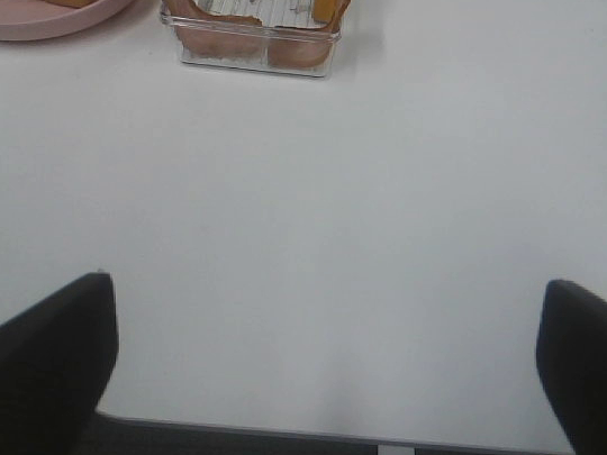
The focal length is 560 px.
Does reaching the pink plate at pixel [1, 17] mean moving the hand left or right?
From what I can see, left.
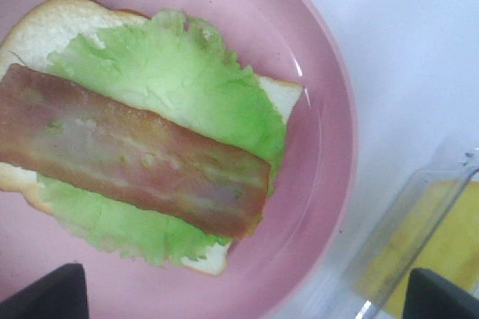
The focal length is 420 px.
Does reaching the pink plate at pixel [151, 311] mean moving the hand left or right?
From what I can see, left.
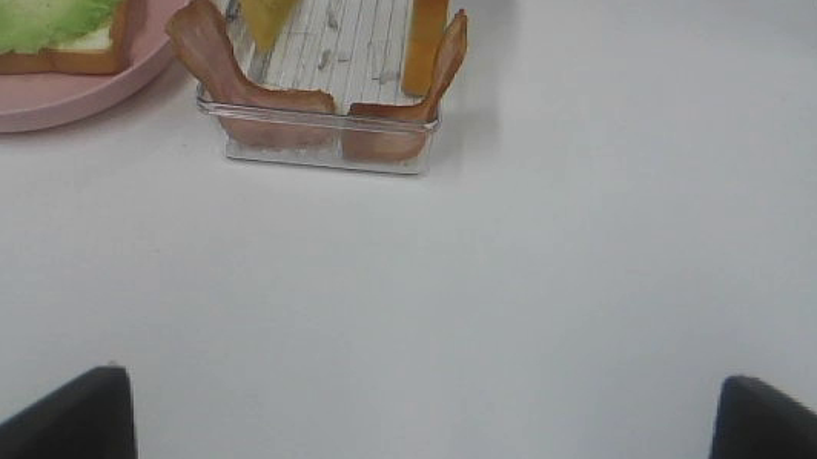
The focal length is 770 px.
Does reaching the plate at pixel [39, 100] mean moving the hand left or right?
From what I can see, left.
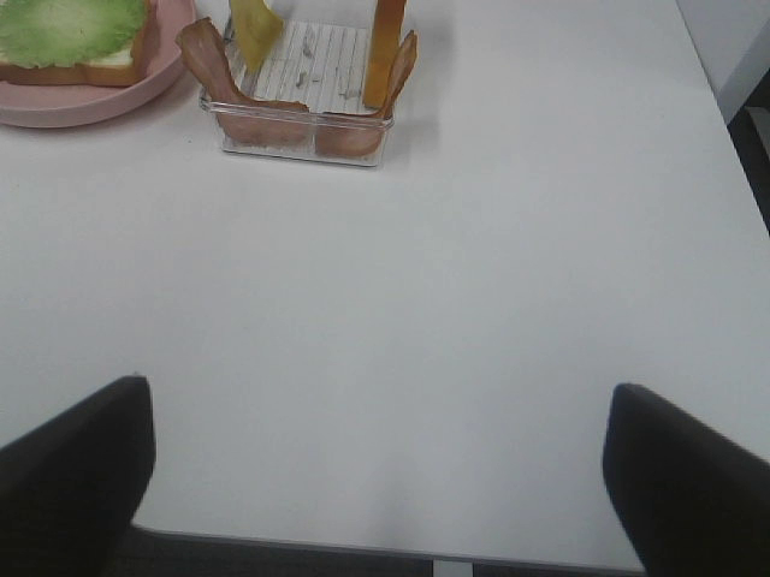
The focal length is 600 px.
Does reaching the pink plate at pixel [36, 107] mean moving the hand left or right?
From what I can see, left.
